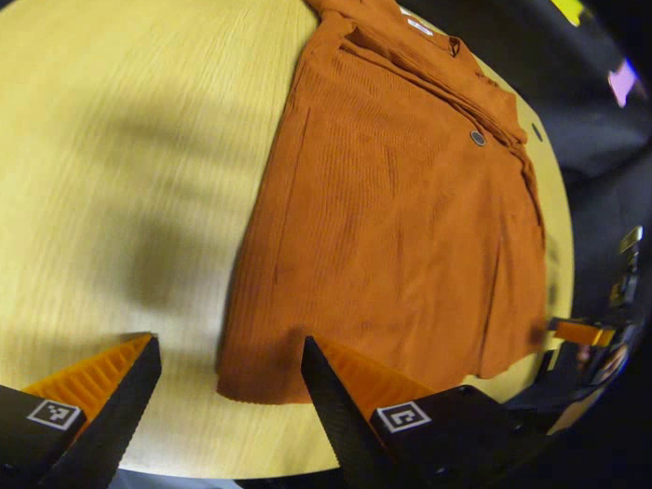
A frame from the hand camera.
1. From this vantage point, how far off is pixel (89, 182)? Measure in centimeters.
11.9 cm
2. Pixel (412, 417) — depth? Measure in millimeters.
73 mm
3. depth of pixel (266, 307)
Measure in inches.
5.9 in
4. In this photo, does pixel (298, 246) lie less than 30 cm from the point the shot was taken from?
Yes
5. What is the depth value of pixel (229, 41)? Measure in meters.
0.167 m
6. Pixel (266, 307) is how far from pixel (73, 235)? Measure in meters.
0.113 m
